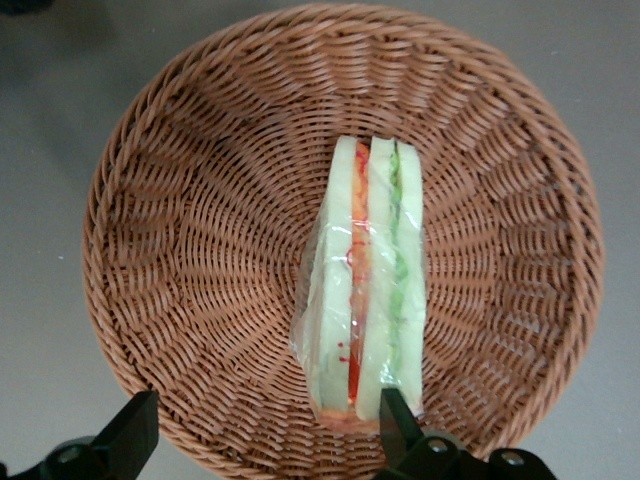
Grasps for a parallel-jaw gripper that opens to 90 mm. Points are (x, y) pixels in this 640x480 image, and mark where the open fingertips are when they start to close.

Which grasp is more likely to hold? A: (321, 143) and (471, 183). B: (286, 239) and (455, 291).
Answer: B

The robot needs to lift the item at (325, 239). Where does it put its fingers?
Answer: [[291, 260], [443, 275]]

